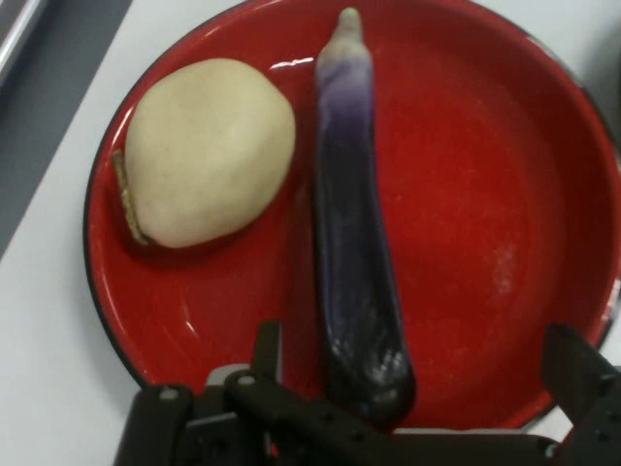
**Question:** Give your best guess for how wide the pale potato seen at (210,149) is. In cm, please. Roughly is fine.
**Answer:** About 8 cm.

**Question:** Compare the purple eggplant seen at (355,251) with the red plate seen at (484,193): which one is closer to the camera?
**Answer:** The purple eggplant.

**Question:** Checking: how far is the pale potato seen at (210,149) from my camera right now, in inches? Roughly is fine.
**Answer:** About 10 in.

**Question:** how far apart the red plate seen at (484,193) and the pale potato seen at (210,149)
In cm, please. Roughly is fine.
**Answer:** About 14 cm.

